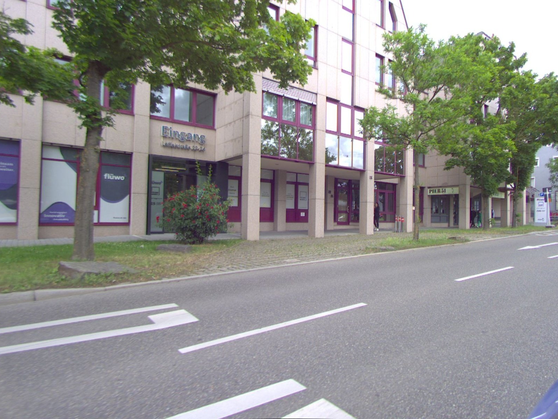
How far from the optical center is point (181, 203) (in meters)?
11.7

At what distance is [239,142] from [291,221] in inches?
259

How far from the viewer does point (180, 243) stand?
1205cm

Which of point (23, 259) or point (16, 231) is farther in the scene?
point (16, 231)

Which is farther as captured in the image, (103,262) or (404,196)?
(404,196)

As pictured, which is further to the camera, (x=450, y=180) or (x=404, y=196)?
(x=450, y=180)

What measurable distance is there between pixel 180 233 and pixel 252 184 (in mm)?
3838

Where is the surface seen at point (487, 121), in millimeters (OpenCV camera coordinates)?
(14215, -5742, 22961)

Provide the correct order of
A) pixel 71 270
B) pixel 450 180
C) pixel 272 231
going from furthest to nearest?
pixel 450 180
pixel 272 231
pixel 71 270

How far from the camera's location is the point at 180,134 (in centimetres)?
1610

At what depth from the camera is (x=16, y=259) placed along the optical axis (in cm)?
787

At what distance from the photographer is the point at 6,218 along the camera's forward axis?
12822 millimetres

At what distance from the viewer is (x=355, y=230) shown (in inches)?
795

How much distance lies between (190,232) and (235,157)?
17.5 ft

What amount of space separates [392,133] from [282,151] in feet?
16.6

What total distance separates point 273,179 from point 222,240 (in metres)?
7.05

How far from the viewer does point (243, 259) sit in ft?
31.1

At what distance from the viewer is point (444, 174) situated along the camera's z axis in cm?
2670

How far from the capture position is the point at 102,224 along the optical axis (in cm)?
1454

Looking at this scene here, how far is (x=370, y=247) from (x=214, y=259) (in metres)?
5.55

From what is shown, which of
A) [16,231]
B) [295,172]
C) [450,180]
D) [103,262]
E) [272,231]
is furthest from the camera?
[450,180]

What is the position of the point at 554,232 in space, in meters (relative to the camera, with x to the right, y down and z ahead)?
(17.18, 1.37, 20.95)

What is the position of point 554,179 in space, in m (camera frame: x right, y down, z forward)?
(35.23, -3.68, 42.93)
